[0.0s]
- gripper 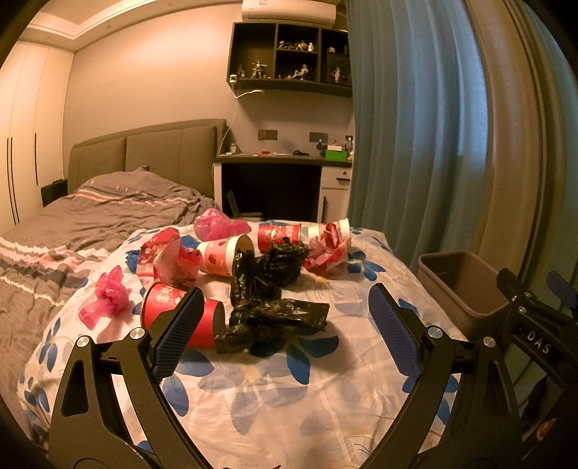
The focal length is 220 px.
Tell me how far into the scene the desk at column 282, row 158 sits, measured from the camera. approx. 1.384 m
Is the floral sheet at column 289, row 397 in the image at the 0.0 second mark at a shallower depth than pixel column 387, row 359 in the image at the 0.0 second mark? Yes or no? yes
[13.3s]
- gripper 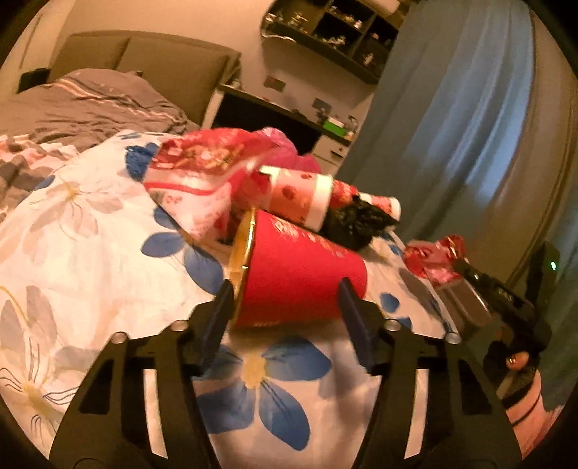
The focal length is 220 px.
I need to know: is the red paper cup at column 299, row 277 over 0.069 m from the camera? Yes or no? yes
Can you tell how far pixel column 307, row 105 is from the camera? approx. 1.674 m
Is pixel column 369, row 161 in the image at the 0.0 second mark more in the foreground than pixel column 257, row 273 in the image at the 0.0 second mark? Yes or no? no
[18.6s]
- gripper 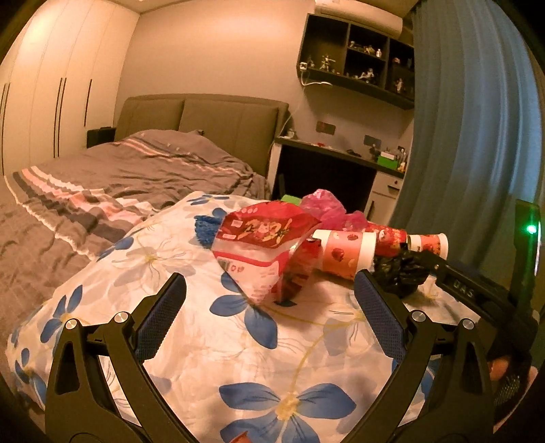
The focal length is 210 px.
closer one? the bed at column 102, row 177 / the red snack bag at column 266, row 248 the red snack bag
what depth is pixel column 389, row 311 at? approx. 0.070 m
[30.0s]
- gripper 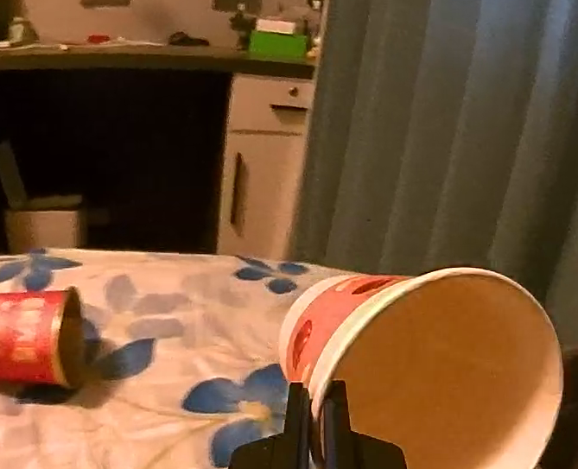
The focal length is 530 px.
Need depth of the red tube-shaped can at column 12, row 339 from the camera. approx. 0.270 m
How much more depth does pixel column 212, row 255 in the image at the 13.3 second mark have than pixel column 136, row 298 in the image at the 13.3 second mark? approx. 0.057 m
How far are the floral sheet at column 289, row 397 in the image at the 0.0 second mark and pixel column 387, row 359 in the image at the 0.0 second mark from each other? approx. 0.127 m
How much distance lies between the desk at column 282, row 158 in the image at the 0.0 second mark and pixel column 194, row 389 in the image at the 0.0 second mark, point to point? approx. 1.374 m
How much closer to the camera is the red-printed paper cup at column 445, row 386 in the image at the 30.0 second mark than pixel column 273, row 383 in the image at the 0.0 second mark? 0.034 m
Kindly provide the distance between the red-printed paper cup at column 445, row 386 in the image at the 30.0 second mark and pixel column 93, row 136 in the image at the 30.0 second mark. approx. 1.513 m
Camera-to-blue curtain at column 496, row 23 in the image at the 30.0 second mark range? approx. 0.681 m
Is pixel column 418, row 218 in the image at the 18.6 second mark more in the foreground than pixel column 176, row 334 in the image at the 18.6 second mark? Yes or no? no
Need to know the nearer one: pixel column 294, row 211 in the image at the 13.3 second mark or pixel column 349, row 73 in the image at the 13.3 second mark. pixel column 294, row 211 in the image at the 13.3 second mark
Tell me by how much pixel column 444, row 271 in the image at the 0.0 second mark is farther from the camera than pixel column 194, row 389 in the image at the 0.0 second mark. approx. 0.309 m
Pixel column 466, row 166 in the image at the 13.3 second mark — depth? approx. 0.632 m
